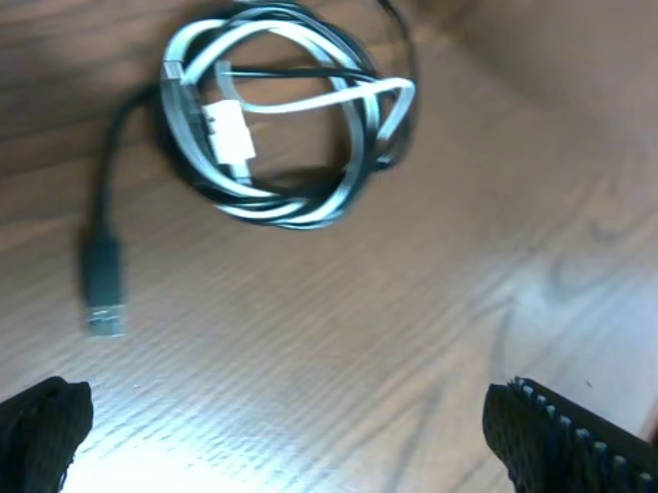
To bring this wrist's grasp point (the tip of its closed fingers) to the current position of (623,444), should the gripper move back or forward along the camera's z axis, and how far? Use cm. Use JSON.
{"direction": "back", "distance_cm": 2.4}

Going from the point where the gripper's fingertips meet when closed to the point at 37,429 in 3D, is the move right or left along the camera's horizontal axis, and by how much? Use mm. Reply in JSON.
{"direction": "left", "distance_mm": 45}

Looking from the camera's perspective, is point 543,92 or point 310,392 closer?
point 310,392

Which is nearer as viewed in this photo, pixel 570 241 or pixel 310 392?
pixel 310 392

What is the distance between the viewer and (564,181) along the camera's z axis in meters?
0.372

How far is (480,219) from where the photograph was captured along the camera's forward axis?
31.0 centimetres

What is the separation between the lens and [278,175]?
0.736 ft

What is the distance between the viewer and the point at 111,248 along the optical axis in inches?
6.86

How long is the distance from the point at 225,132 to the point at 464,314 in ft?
0.625

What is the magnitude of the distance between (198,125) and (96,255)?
0.225 feet

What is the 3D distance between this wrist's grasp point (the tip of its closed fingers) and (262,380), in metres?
0.121

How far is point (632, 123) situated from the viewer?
45.0 cm

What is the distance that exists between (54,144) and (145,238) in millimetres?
51

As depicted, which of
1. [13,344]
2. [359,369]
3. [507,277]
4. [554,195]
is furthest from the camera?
[554,195]

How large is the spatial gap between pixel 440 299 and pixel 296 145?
0.131 m

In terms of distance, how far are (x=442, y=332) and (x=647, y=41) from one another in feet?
1.381

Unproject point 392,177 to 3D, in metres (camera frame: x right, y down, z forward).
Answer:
(0.037, -0.041, 0.268)

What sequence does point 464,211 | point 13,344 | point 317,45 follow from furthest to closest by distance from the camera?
point 464,211, point 317,45, point 13,344

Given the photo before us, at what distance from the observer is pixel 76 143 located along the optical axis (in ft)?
0.563

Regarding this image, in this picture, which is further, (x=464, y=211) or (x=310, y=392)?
(x=464, y=211)

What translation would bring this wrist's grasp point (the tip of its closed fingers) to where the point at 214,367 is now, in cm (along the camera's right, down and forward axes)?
(-4.3, 2.1, 10.2)

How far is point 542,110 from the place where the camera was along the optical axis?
364 mm

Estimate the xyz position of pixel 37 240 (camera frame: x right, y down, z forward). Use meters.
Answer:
(-0.112, -0.002, 0.161)

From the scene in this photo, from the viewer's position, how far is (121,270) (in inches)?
6.98

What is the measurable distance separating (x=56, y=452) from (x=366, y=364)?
17.9 cm

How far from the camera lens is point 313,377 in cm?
22.6

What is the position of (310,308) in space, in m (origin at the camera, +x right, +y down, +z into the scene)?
(-0.010, 0.032, 0.229)
